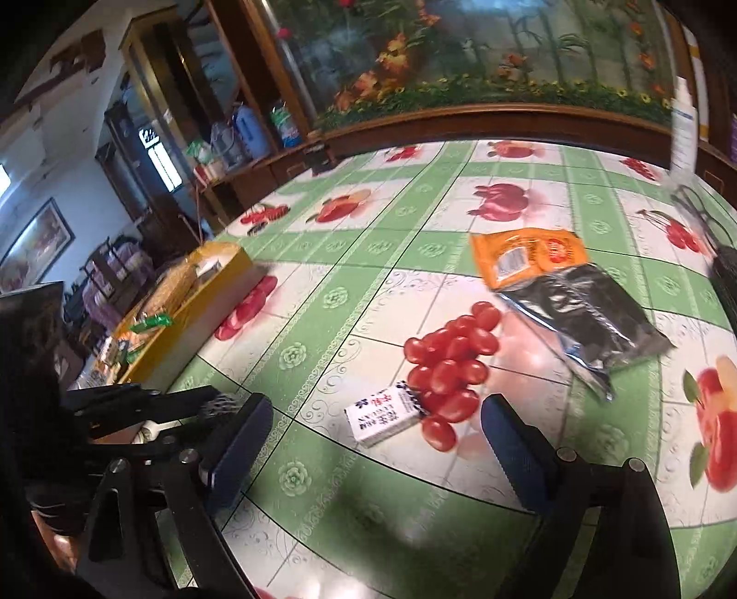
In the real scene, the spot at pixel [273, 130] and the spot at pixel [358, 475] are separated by 1671 millimetres, point to point.
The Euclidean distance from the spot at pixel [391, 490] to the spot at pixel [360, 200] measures 332 millimetres.
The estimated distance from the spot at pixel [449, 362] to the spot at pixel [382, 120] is 1222 millimetres.
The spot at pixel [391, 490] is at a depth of 115 millimetres.
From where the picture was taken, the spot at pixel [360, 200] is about 349 millimetres away.
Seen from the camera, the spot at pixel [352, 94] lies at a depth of 998 millimetres.
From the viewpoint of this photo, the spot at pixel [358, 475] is 125 millimetres away.
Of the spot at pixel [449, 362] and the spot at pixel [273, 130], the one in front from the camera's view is the spot at pixel [449, 362].
